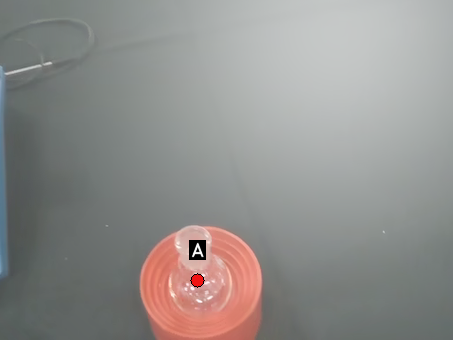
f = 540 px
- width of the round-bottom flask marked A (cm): 4.2
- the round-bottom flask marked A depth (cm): 41.2
